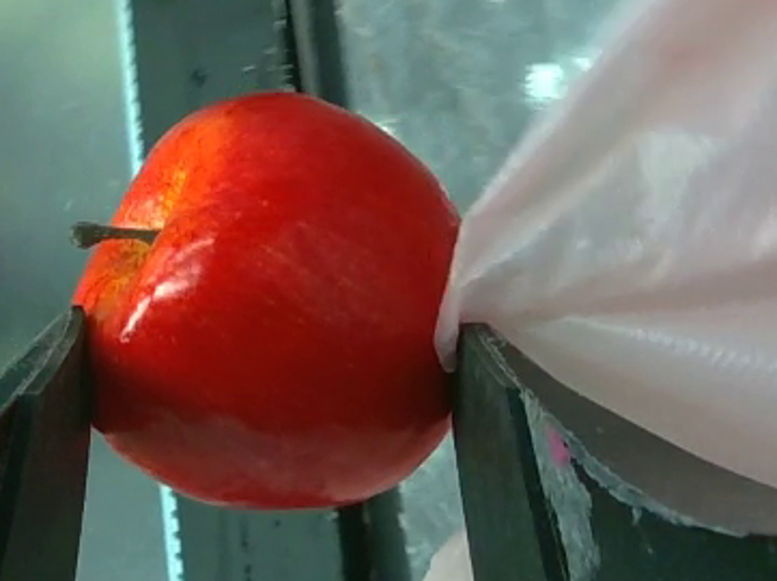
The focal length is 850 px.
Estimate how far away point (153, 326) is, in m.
0.126
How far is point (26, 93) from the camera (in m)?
0.568
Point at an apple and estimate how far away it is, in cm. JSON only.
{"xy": [274, 298], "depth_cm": 12.5}
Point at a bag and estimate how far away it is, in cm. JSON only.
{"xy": [767, 140], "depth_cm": 21.4}
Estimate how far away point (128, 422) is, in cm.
13.3
